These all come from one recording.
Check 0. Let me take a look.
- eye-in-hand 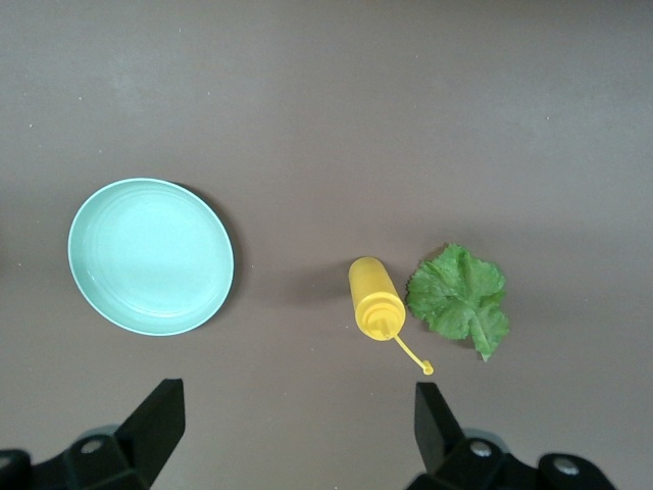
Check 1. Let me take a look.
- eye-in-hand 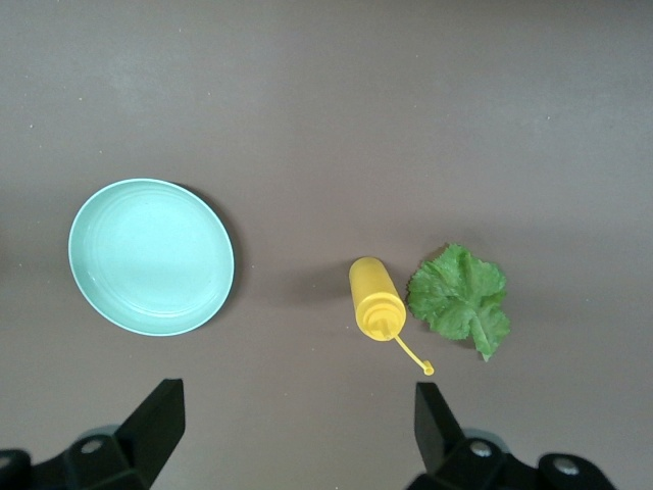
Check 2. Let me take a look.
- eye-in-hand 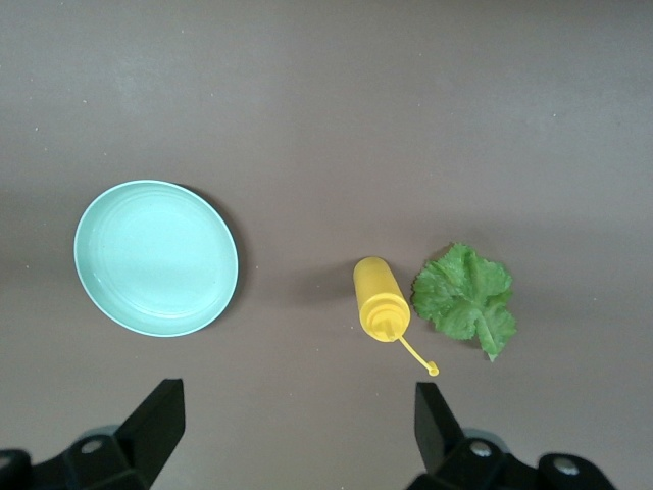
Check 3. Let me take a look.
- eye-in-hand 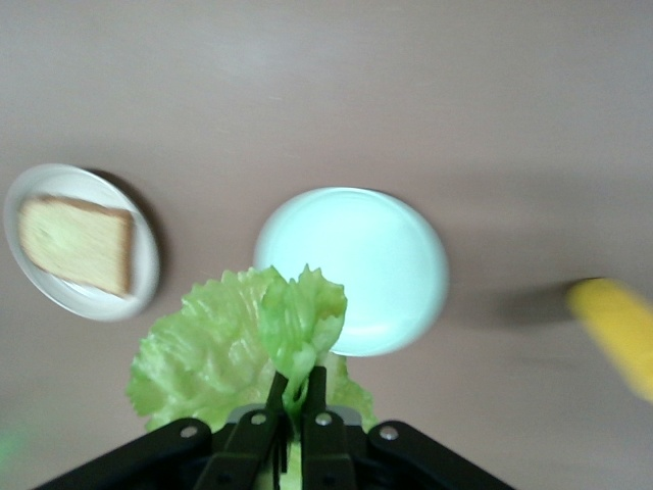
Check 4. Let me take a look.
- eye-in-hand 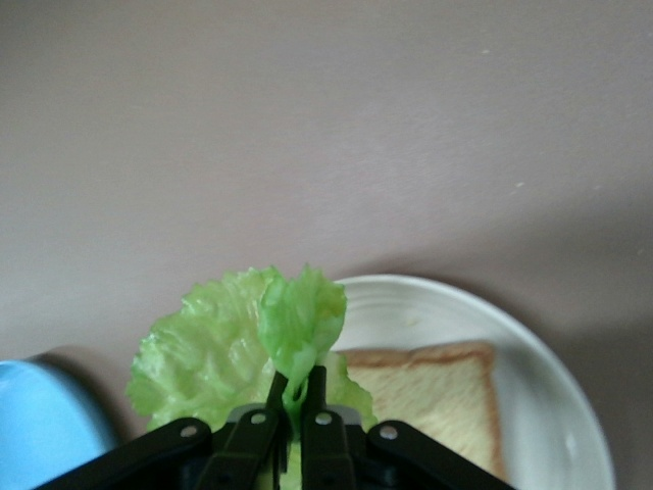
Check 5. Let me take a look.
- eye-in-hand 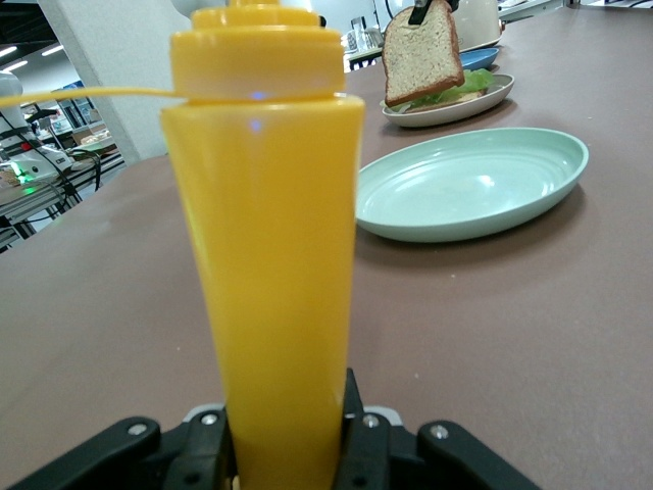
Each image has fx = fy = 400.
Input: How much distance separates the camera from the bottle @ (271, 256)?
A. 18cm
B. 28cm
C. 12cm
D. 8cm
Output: D.
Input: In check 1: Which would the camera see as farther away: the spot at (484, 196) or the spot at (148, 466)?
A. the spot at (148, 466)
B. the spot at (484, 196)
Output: B.
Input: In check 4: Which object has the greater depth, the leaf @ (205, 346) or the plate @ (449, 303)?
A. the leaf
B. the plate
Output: B.
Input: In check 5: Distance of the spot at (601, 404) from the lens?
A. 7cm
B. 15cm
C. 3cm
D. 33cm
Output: B.
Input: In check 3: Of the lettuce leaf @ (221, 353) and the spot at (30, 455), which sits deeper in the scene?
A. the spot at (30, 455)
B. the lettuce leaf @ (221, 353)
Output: A.
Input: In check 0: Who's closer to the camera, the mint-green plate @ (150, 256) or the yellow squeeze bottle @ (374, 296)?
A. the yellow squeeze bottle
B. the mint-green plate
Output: A.
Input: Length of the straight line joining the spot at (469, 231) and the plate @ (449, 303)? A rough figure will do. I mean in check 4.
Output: 4cm
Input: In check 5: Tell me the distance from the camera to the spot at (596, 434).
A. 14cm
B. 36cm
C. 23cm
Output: A.
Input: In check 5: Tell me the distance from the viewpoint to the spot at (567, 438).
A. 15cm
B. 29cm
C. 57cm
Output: A.
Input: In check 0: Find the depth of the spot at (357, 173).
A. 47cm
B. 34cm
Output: A.
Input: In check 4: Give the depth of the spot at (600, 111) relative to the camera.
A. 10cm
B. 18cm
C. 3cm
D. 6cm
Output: B.
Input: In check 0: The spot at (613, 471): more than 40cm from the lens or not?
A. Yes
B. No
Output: A.
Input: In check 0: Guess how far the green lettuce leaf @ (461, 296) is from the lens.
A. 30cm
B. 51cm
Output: B.
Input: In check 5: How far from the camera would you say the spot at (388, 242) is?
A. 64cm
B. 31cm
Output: B.
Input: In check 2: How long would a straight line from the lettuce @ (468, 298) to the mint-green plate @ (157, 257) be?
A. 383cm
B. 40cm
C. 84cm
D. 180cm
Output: B.
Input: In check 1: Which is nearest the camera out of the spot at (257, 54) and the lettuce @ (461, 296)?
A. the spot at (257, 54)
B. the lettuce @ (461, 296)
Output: A.
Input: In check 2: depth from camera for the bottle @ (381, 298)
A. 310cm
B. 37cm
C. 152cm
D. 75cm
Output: B.
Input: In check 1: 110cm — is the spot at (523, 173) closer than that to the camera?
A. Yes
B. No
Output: A.
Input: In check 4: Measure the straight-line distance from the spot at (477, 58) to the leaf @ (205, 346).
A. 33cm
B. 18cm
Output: B.
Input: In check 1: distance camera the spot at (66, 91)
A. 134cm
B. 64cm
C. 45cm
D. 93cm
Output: C.
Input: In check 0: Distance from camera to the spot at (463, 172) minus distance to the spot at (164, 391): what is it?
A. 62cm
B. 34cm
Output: B.
